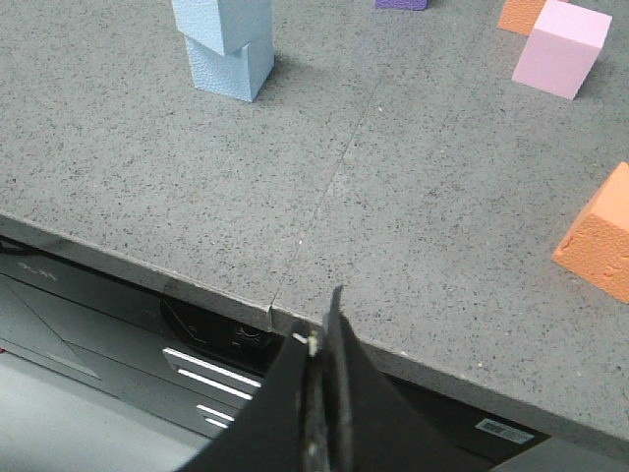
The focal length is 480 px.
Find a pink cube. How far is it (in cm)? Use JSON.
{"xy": [561, 48], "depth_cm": 44.8}
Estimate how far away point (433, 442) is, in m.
0.067
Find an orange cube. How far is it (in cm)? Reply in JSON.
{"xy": [600, 241], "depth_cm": 32.9}
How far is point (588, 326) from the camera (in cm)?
33.8
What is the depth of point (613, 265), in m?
0.335
